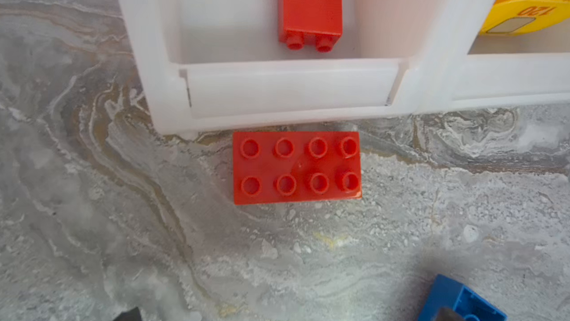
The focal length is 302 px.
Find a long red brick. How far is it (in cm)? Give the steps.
Position in the image: (296, 167)
Edges: (232, 168), (360, 165)
Apparent size = √((360 - 232)² + (168 - 165)²) = 128 px
Actual size ≈ 6.3 cm
Depth = focal length · actual size / apparent size = 302 · 6.3 / 128 = 14.9 cm
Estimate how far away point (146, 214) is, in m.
0.147
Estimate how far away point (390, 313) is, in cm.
16.9
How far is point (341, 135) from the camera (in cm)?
15.1
